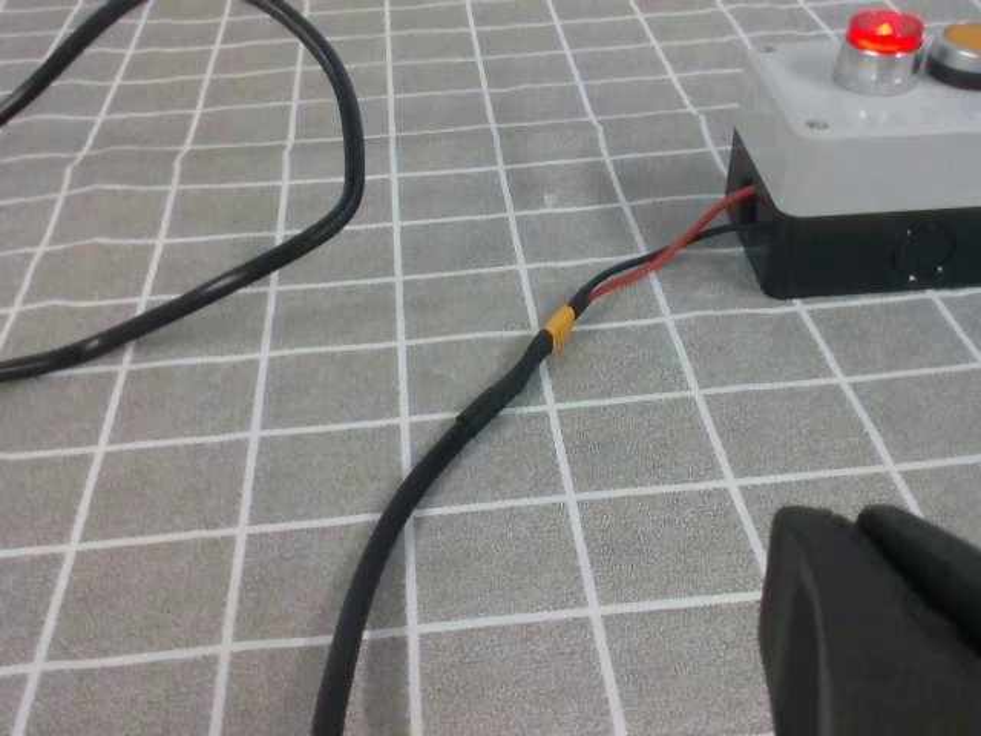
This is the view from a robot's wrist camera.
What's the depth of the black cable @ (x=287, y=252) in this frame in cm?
30.9 cm
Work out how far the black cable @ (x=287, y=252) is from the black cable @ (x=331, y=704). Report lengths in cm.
15.0 cm
